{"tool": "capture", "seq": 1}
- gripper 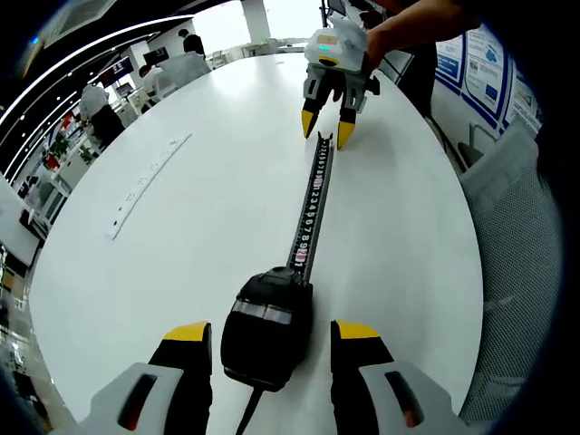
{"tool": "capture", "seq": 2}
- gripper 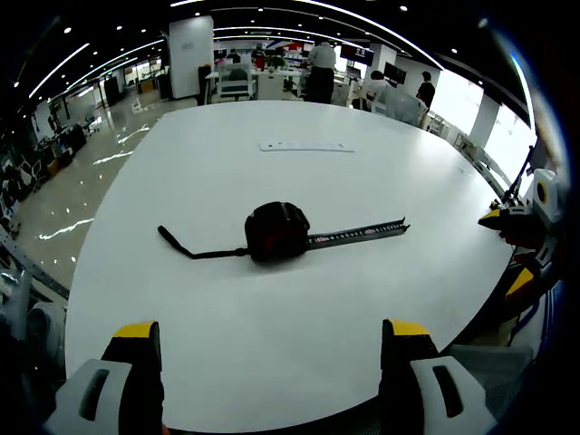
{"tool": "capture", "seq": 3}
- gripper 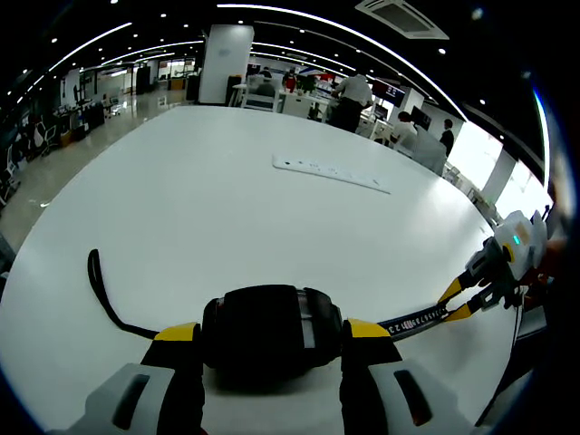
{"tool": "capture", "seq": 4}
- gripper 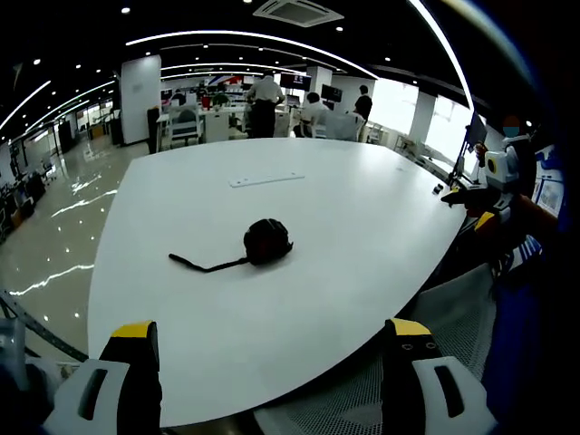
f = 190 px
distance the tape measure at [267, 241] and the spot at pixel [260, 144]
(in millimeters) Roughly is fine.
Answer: I get 833 mm.
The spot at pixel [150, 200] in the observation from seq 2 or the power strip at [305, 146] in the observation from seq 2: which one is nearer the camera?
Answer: Going with the spot at pixel [150, 200] in the observation from seq 2.
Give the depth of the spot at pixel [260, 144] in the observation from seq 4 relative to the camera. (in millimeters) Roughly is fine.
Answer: It's 1016 mm away.
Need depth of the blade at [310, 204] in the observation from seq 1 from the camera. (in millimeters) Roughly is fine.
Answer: Looks like 226 mm.
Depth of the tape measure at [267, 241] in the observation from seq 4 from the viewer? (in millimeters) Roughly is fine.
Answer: Maybe 358 mm.
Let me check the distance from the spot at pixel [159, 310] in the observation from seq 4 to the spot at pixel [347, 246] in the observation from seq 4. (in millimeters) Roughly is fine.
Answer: It comes to 434 mm.
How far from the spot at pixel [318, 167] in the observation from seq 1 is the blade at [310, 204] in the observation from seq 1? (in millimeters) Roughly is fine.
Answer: It's about 68 mm.
